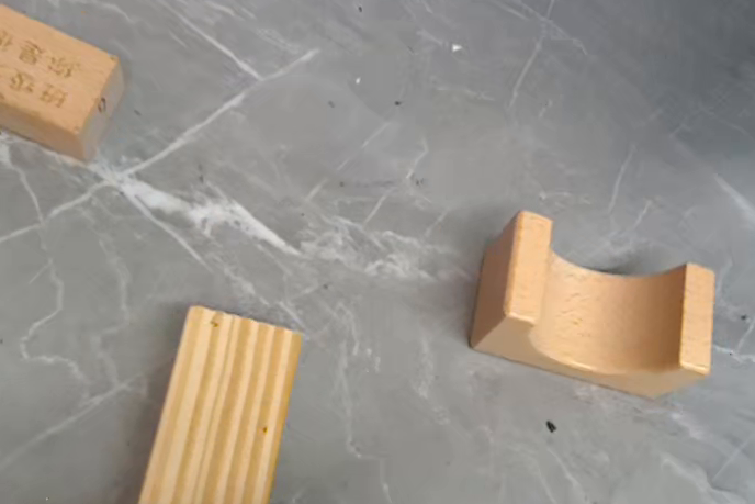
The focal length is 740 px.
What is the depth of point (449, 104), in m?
0.235
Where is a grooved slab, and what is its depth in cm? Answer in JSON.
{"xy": [216, 446], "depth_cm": 17.7}
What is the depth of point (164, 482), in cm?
17.3
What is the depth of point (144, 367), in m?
0.193
